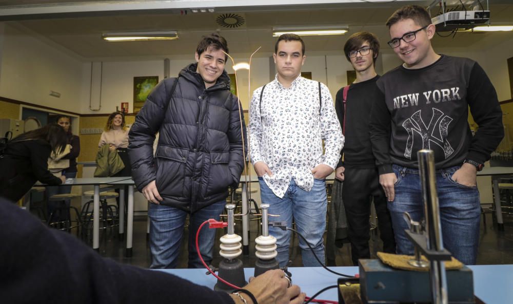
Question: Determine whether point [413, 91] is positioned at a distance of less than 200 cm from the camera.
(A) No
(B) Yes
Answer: B

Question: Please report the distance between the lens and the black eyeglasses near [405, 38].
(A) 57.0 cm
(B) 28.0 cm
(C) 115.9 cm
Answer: C

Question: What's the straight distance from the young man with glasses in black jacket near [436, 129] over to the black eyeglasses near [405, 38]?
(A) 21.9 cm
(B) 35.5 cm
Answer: B

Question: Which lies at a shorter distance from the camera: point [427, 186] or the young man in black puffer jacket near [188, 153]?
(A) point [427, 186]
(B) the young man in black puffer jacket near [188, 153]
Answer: A

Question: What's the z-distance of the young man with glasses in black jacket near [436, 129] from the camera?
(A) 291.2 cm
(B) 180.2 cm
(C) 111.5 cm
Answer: C

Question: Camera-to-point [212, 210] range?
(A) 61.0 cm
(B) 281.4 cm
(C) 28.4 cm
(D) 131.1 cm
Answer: D

